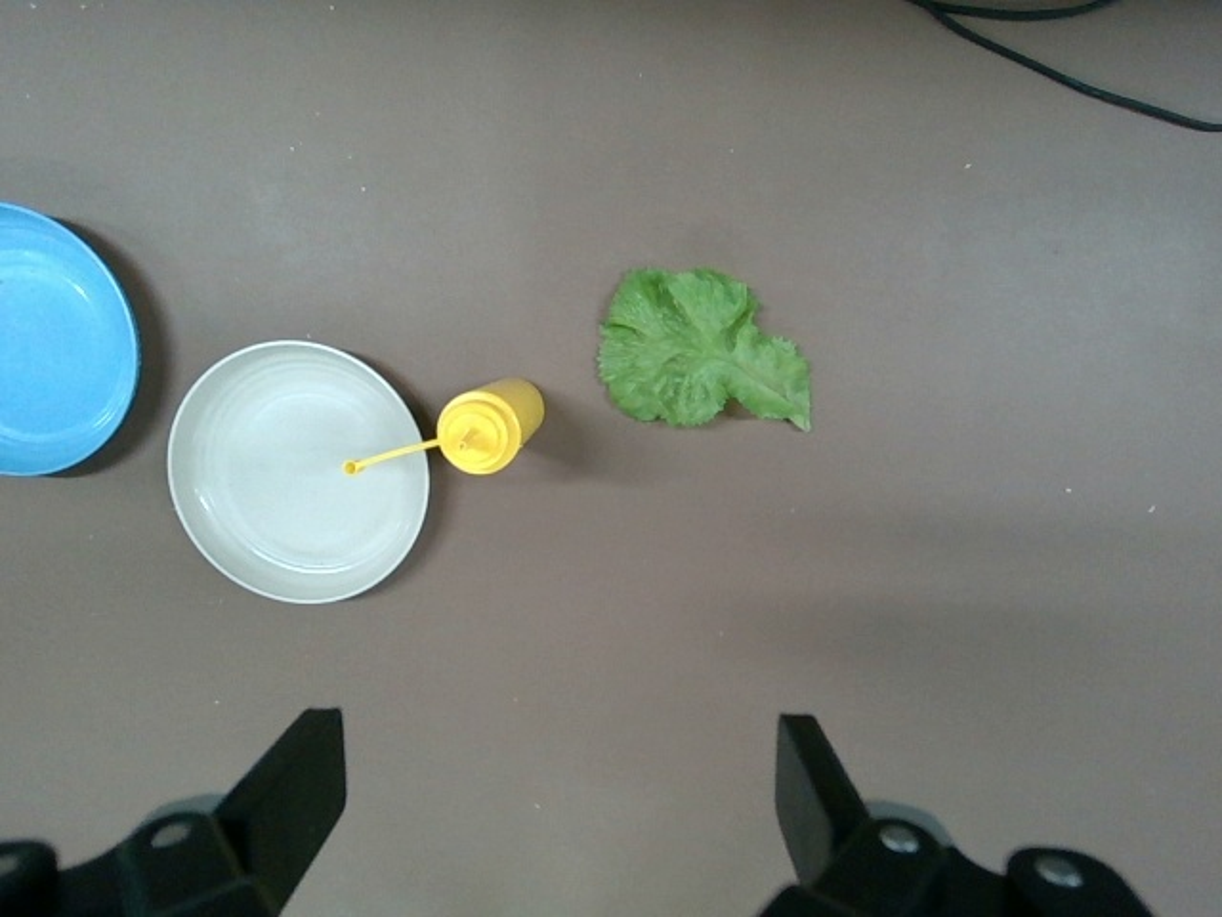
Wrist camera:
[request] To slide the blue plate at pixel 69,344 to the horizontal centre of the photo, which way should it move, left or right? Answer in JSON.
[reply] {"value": "right"}
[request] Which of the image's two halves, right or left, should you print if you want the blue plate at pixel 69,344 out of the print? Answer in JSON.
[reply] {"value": "right"}
